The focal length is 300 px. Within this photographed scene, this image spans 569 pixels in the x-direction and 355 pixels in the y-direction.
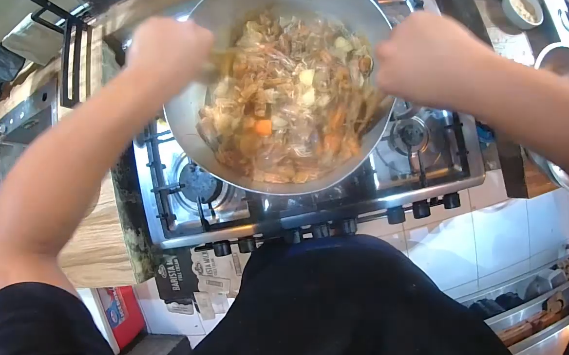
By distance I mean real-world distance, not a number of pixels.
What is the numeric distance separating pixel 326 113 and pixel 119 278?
0.583 m

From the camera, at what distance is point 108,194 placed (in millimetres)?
607

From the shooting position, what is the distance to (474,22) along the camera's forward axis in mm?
532

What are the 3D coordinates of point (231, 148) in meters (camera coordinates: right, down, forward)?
(-0.093, -0.051, 0.518)

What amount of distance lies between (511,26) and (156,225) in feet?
3.200

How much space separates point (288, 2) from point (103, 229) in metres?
0.641

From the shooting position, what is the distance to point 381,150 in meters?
0.614

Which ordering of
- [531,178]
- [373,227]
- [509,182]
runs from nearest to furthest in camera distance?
[531,178] → [509,182] → [373,227]

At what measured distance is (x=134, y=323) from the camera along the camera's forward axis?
1.436 m

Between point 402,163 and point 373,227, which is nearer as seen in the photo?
point 402,163

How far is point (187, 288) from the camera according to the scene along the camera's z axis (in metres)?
1.513

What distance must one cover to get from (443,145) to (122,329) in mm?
1706

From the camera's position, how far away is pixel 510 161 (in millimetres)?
530

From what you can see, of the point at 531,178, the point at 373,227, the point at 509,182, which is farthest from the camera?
the point at 373,227

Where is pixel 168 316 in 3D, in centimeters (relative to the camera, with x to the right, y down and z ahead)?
(-69.2, 81.5, 153.6)

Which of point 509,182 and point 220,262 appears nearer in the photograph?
point 509,182

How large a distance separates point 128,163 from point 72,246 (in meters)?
0.271

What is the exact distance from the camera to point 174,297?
1533 mm

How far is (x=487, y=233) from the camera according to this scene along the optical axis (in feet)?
4.273

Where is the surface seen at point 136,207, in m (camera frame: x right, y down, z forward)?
(-0.367, 0.073, 0.675)

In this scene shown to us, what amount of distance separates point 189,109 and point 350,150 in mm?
296

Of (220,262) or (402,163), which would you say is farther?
(220,262)

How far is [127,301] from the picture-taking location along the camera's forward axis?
1.448 metres
